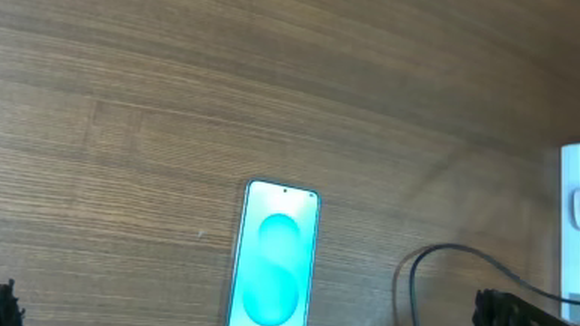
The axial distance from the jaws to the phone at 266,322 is 22.8 cm.
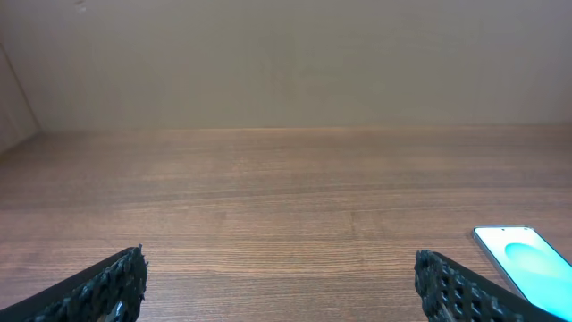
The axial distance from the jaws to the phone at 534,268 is 14.3 cm.
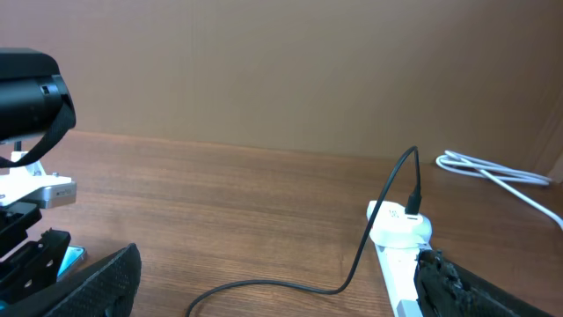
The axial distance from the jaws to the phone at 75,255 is 16.8 cm.
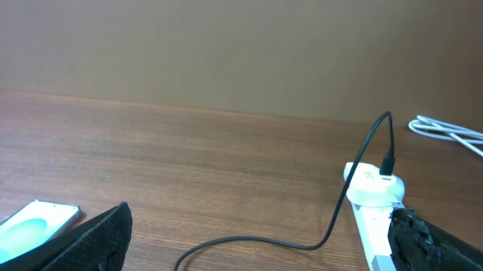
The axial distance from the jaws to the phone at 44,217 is 16.2 cm.
